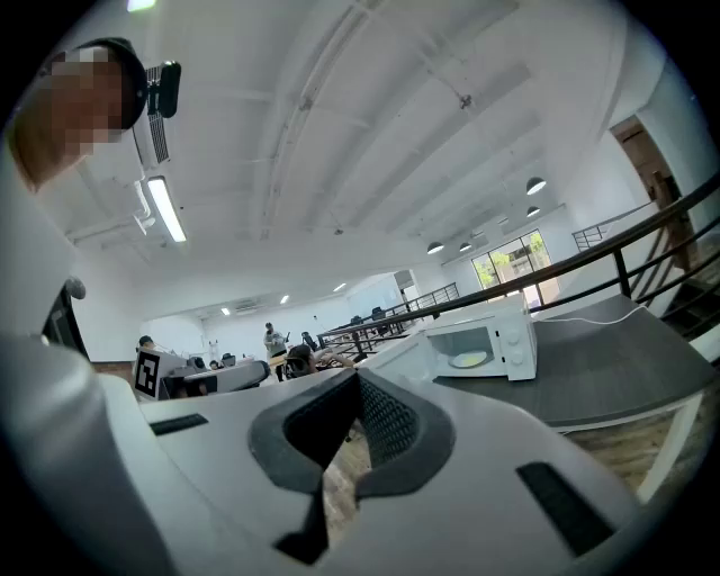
* **camera depth of the small plate at [469, 361] (metres):** 0.64
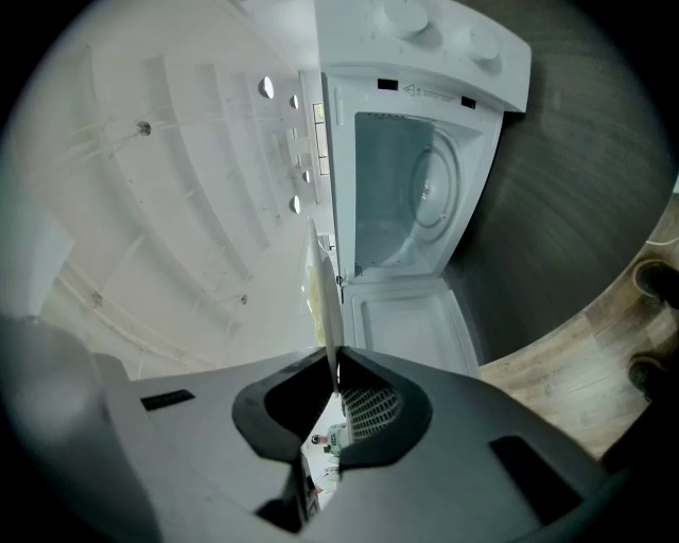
* **camera depth of the spot at [204, 165] (metres):** 2.43
